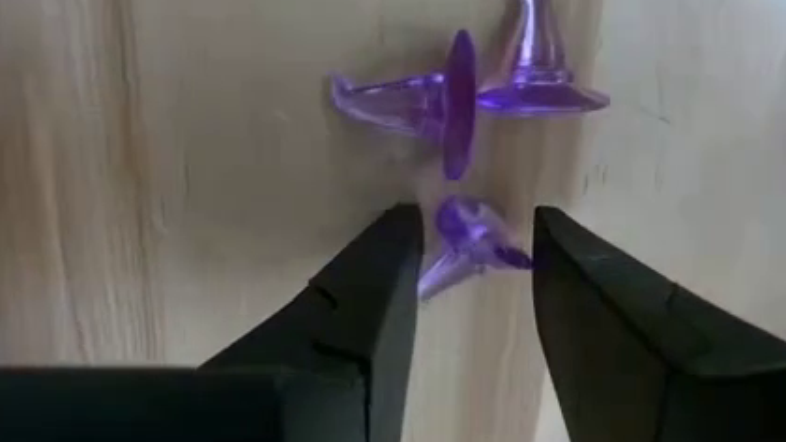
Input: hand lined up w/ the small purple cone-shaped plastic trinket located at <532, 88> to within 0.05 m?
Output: yes
